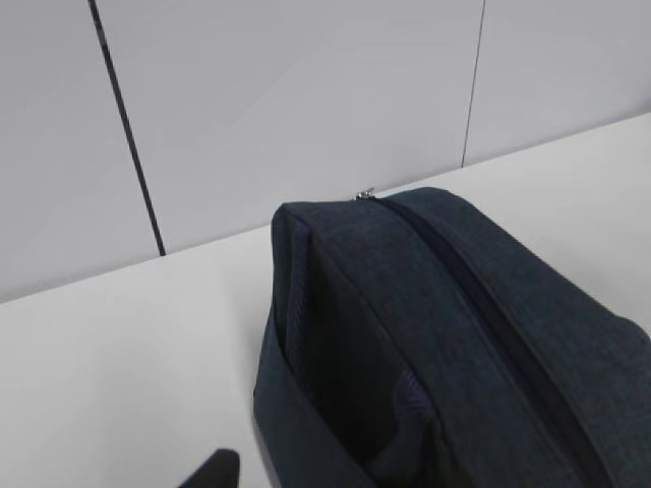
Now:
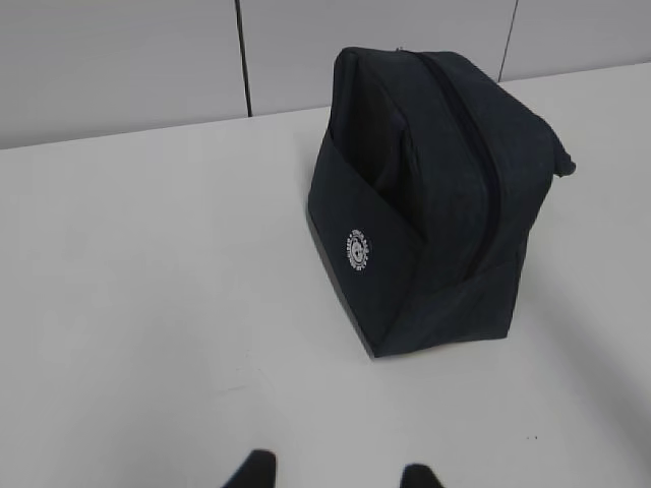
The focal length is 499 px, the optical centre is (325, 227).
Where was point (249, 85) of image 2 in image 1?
[157, 218]
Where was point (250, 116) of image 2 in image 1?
[162, 255]
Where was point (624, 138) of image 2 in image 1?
[627, 233]
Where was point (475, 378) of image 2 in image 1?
out of view
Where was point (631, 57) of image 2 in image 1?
[594, 124]
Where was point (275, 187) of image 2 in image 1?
[202, 375]
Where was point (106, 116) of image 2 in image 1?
out of view
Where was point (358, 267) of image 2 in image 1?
out of view
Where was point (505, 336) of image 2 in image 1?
out of view
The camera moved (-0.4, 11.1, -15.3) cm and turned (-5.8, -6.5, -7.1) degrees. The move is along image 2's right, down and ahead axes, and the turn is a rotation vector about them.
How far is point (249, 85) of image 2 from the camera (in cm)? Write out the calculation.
Same point in image 1: (157, 218)
Lens distortion: small
Corrected for the turn = (157, 218) rotated by (5.8, 6.5, 7.1) degrees = (222, 151)
Disparity in y = 151 - 85 = 66 px
Pixels from centre = 151 - 227 = -76 px
Depth = (focal length · move down - pixels from centre · move ahead) / disparity = (499 · 11.1 - (-76) · (-15.3)) / 66 = (5538.9 - 1162.8) / 66 = 4376.1 / 66 = 66.3 cm
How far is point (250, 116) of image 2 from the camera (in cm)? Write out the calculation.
Same point in image 1: (162, 255)
Lens distortion: small
Corrected for the turn = (162, 255) rotated by (5.8, 6.5, 7.1) degrees = (223, 188)
Disparity in y = 188 - 116 = 72 px
Pixels from centre = 188 - 227 = -39 px
Depth = (focal length · move down - pixels from centre · move ahead) / disparity = (499 · 11.1 - (-39) · (-15.3)) / 72 = (5538.9 - 596.7) / 72 = 4942.2 / 72 = 68.6 cm
